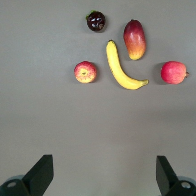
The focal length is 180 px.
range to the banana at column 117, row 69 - 58 cm
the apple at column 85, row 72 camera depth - 57 cm
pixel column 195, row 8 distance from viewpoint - 54 cm
